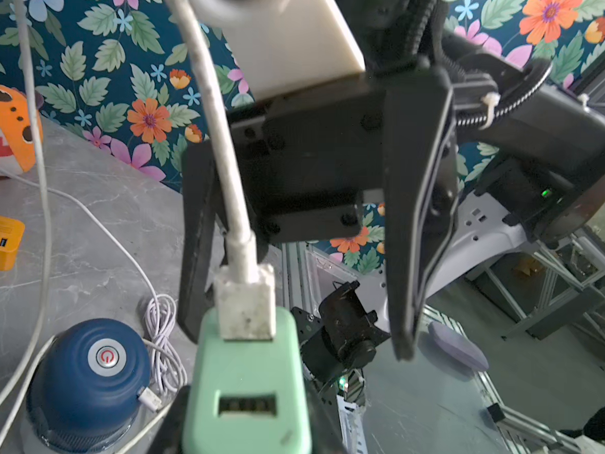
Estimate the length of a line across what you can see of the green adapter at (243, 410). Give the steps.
Physical size ≈ 2.5 cm
Edges: (187, 410), (307, 410)
Size in the image = 307 − 187 = 120 px
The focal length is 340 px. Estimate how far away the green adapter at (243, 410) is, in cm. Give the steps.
Depth = focal length × physical size / size in the image = 340 × 2.5 / 120 = 7.1 cm
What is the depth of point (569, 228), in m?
0.341
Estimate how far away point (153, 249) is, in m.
0.553
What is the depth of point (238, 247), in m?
0.085
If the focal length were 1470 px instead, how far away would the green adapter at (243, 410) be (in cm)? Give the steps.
Depth = focal length × physical size / size in the image = 1470 × 2.5 / 120 = 30.6 cm
